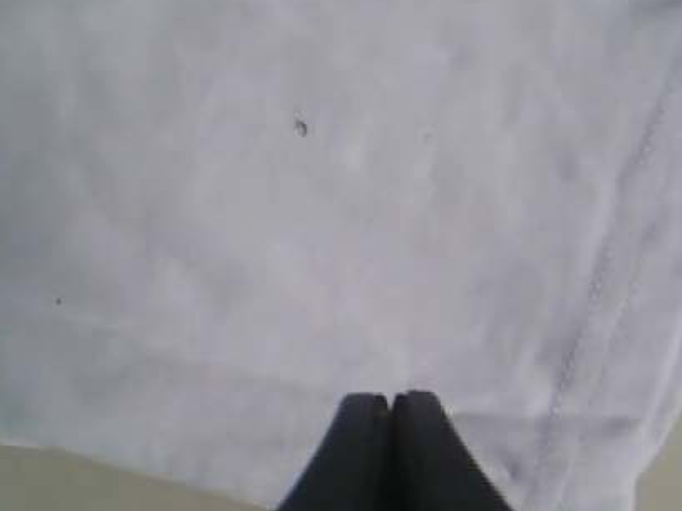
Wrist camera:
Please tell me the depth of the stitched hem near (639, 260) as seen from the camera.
17.8 cm

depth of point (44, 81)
17.1 cm

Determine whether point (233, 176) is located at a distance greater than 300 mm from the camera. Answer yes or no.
no

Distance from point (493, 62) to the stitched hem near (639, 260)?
5.4 cm

